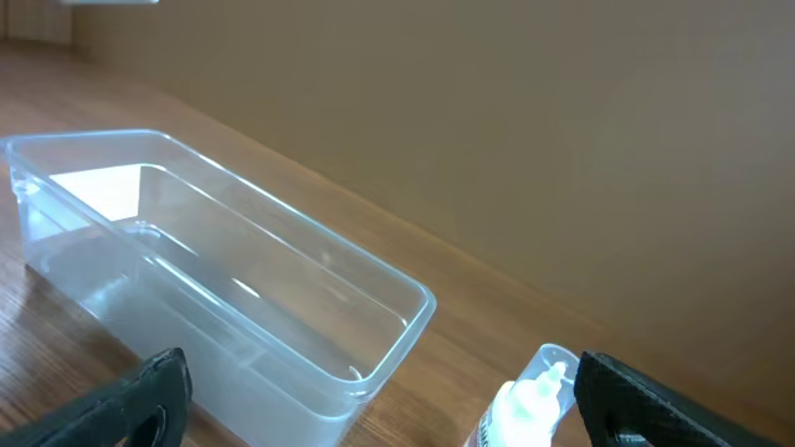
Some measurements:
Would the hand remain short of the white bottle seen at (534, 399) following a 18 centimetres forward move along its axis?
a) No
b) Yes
a
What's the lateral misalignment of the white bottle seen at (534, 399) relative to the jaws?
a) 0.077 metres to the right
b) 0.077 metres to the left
a
